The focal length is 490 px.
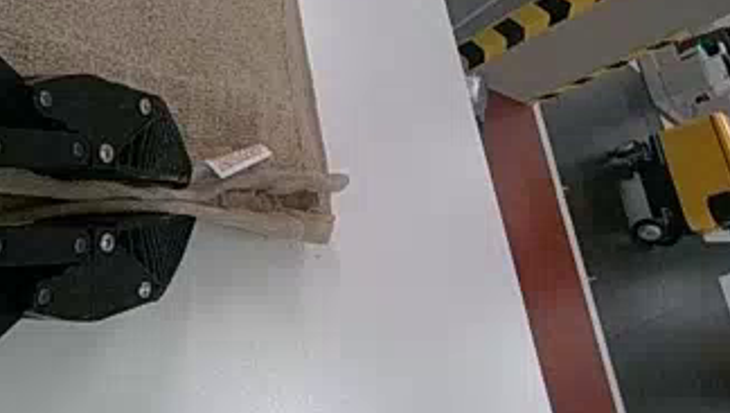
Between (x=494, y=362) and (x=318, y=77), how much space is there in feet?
0.735

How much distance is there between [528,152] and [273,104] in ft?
8.651

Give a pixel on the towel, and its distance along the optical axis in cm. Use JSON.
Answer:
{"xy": [131, 14], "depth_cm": 21.7}

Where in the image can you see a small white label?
[239, 161]

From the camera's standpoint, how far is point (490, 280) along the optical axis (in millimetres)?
367

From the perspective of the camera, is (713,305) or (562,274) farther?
(713,305)

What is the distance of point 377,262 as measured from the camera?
0.286m

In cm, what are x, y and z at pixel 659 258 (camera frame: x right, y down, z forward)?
(236.9, 41.7, 397.3)

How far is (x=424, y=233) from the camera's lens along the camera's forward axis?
0.328 meters

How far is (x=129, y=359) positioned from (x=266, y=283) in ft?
0.223

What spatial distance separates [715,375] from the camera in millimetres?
4100

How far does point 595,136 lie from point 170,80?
3984mm

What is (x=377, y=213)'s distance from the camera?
29.9 cm

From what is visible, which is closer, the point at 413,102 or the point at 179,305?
the point at 179,305

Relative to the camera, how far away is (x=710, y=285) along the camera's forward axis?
5016 millimetres

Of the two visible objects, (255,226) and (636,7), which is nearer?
(255,226)

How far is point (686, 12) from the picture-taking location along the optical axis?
2.031 m

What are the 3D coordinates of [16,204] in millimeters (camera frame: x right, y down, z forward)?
(-106, -1, 146)

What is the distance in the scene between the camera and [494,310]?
36.0cm
